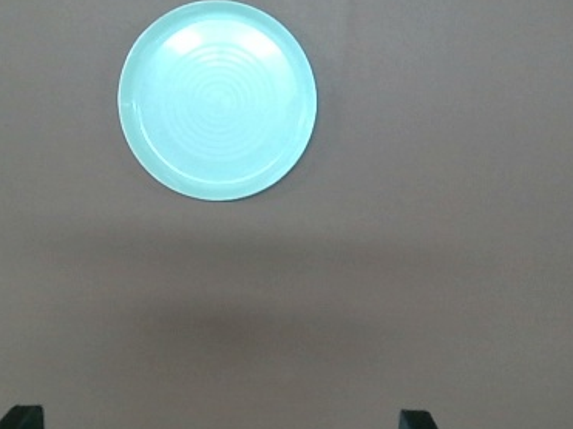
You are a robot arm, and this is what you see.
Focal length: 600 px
(1) Let me know the depth of the green plate at (218, 97).
a. 445.8 cm b. 56.8 cm c. 224.4 cm d. 112.9 cm
Solution: b.
(2) Next, the distance between pixel (110, 337) and pixel (141, 53).
a. 28.6 cm b. 16.3 cm
Solution: a.
(3) Depth estimate for pixel (141, 53), please.
a. 55.6 cm b. 21.5 cm c. 34.6 cm d. 89.3 cm
Solution: a.
(4) the depth at pixel (354, 16)?
a. 105.5 cm b. 198.3 cm c. 56.1 cm
Solution: c.
